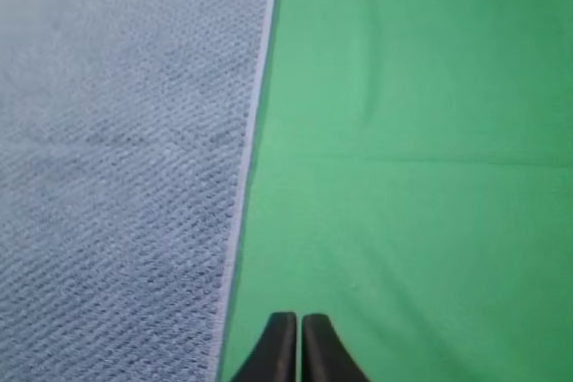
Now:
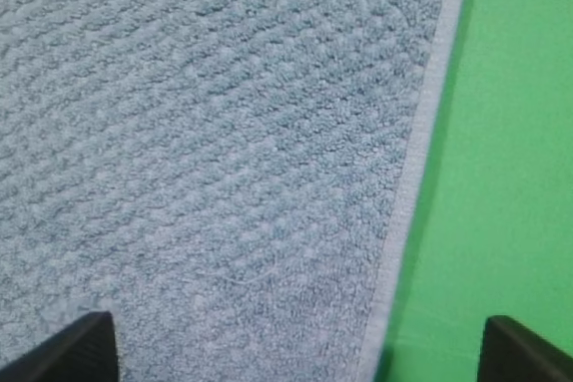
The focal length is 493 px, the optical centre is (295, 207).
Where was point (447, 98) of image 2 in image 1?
[270, 65]
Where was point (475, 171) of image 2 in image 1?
[284, 89]
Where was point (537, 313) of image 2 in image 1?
[318, 137]
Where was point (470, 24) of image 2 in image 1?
[276, 39]
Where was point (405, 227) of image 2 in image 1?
[257, 114]
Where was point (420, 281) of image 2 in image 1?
[266, 133]
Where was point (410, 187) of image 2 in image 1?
[258, 98]
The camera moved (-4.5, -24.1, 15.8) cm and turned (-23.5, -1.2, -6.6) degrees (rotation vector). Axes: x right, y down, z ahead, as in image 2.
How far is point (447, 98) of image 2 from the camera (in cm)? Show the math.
In image 1: (270, 65)
Lens distortion: small
Corrected for the turn = (270, 65) rotated by (23.5, 1.2, 6.6) degrees = (310, -202)
Shift in y = -202 - 98 = -300 px
Pixels from centre = -202 - 207 = -409 px
Depth = (focal length * move down - pixels from centre * move ahead) / shift = (493 * (-24.1) - (-409) * 15.8) / (-300) = (-11881.3 - (-6462.2)) / (-300) = -5419.1 / (-300) = 18.1 cm
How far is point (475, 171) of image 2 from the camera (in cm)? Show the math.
In image 1: (284, 89)
Lens distortion: small
Corrected for the turn = (284, 89) rotated by (23.5, 1.2, 6.6) degrees = (323, -163)
Shift in y = -163 - 171 = -334 px
Pixels from centre = -163 - 207 = -370 px
Depth = (focal length * move down - pixels from centre * move ahead) / shift = (493 * (-24.1) - (-370) * 15.8) / (-334) = (-11881.3 - (-5846)) / (-334) = -6035.3 / (-334) = 18.1 cm
